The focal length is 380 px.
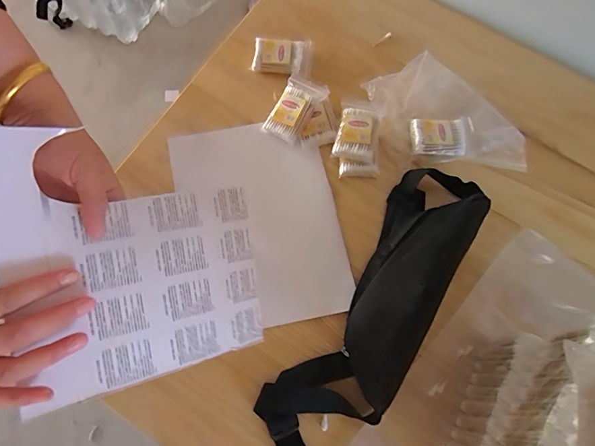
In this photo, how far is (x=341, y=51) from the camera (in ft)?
2.089

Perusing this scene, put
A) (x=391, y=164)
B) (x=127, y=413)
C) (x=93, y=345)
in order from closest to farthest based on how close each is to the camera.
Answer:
1. (x=93, y=345)
2. (x=127, y=413)
3. (x=391, y=164)

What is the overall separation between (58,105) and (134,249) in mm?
140

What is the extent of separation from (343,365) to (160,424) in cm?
23.4

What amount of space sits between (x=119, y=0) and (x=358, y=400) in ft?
4.110

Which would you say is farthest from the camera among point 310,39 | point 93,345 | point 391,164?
point 310,39

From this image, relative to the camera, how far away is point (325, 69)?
2.011ft

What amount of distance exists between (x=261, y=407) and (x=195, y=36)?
128.7 cm

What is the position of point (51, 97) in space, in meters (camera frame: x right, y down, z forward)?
(-0.211, -0.108, 0.316)

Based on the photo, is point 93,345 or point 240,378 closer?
point 93,345

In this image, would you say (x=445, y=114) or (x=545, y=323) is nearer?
(x=545, y=323)

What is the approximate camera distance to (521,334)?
0.441 metres

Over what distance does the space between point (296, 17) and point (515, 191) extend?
447mm

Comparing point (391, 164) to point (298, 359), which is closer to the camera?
point (298, 359)

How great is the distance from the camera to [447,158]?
56.5 centimetres

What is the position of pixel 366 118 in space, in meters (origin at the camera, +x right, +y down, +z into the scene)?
(0.097, -0.150, 0.557)

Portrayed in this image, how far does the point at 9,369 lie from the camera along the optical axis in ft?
0.825

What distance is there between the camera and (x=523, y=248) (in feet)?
1.756

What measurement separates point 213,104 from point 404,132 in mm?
296

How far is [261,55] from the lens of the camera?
0.604m

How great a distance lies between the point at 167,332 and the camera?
332mm

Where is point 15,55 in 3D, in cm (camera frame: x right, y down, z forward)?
(-22.9, -13.6, 29.8)

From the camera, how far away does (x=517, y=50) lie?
0.629m
